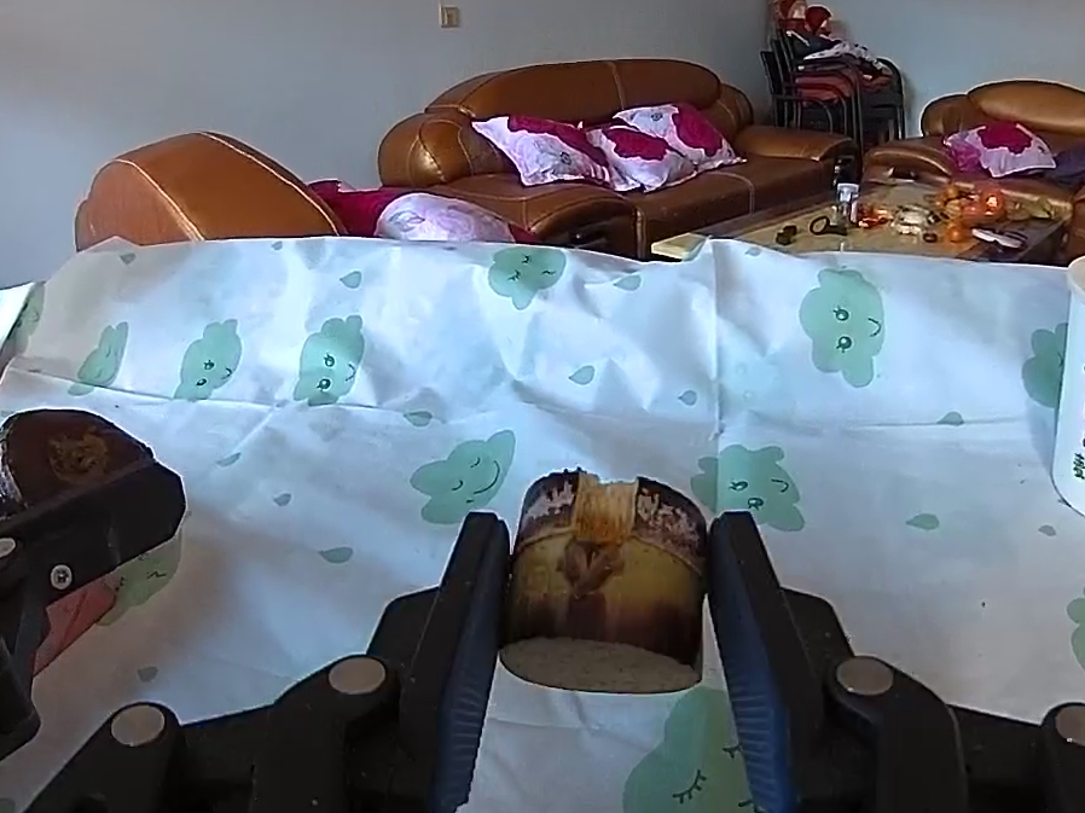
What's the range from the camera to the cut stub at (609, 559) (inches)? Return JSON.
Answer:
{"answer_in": 4.2}
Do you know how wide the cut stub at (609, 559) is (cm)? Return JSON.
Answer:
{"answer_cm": 2.9}
